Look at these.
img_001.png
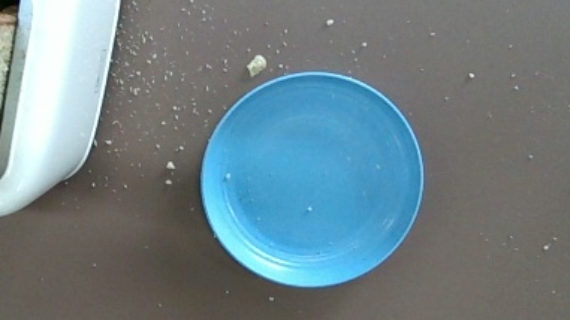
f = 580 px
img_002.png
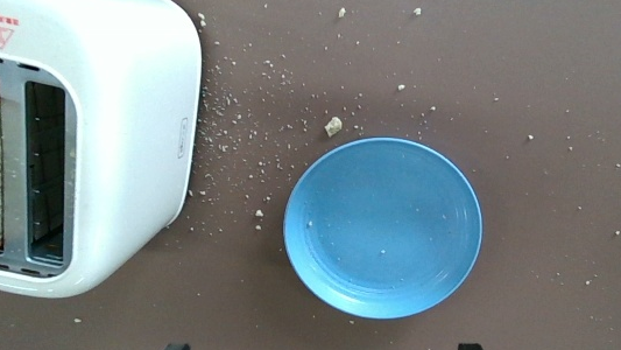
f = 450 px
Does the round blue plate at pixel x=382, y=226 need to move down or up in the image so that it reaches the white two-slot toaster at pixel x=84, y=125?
up
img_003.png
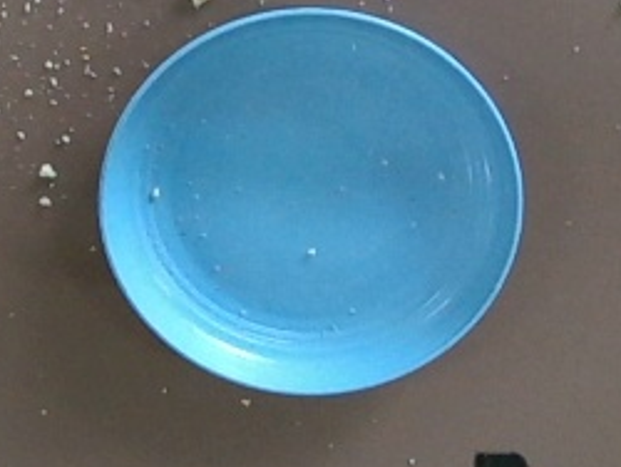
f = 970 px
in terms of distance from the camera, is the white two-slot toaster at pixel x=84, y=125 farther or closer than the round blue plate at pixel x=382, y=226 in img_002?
closer
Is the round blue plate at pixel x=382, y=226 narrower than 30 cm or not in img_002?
yep
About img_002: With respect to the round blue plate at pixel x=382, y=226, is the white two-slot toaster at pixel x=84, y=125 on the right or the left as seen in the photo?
left
